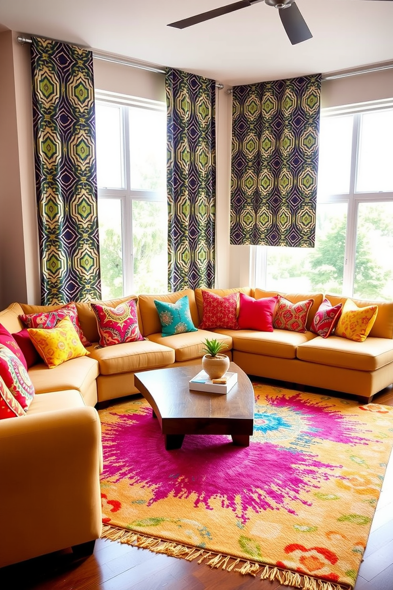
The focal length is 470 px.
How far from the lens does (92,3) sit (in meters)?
3.19

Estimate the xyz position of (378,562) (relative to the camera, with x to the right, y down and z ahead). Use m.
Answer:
(0.81, 1.19, 2.10)

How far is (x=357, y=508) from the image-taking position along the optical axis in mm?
2496

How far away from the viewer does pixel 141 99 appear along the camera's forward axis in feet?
15.4

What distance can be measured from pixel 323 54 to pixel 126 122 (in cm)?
197

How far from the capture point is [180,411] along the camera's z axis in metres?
2.83

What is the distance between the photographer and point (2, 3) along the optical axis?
3209mm

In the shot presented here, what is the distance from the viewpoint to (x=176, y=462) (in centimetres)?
293

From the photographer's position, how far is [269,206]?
5293mm

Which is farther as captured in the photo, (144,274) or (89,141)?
(144,274)

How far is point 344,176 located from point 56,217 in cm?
298

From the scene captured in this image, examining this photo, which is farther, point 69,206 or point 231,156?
point 231,156

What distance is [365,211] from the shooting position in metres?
4.86

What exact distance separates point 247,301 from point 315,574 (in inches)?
119

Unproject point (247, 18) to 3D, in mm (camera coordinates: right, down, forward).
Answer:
(373, -2006, 3410)

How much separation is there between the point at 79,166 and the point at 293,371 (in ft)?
8.78

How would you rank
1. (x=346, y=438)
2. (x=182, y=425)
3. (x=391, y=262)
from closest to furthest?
(x=182, y=425), (x=346, y=438), (x=391, y=262)

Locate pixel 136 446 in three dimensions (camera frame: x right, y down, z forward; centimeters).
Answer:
(-41, 101, 315)

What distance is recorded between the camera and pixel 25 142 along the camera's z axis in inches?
156

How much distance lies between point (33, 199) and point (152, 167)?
1.43m

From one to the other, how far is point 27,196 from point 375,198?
3.36m

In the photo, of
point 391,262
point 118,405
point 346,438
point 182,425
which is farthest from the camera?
point 391,262

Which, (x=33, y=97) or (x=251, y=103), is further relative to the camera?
(x=251, y=103)
